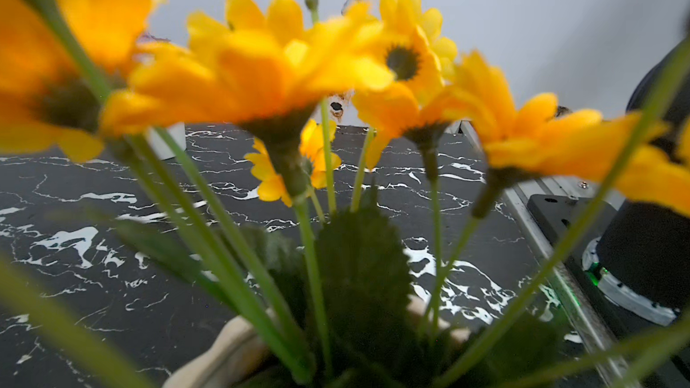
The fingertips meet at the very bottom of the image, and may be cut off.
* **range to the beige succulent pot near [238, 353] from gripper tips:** 0.03 m
